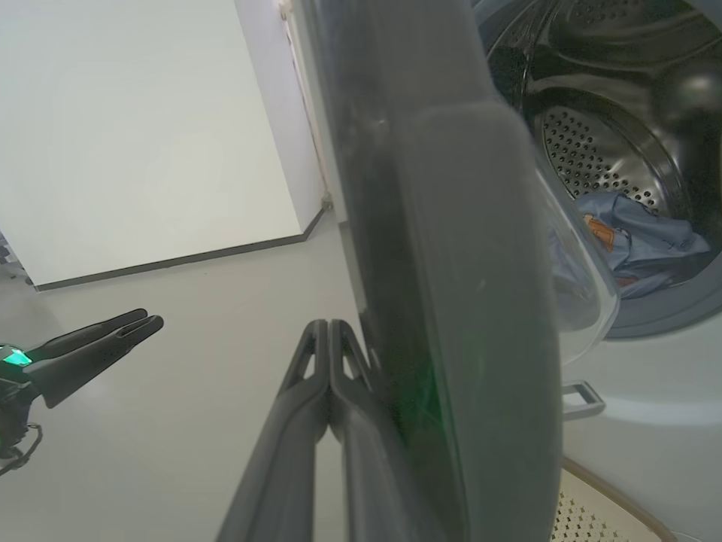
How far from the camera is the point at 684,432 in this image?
1.060ft

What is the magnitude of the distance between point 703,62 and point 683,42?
0.117ft

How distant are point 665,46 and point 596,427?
49.0cm

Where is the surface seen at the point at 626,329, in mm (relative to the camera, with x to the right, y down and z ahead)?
(231, 52, 343)

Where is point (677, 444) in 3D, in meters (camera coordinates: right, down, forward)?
(0.274, 0.151, 0.330)

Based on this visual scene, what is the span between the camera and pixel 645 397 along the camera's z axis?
34.9 cm

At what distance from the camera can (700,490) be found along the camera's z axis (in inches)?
12.68

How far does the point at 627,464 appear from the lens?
372mm

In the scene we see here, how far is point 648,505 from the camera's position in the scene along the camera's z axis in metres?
0.370

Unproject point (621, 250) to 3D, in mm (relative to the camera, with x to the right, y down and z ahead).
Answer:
(255, -19, 392)

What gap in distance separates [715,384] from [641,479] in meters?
0.132

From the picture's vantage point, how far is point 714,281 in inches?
11.69

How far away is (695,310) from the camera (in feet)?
0.970

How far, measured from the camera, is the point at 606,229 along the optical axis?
40.3cm

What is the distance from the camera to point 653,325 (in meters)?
0.325

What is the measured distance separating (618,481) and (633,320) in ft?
0.589
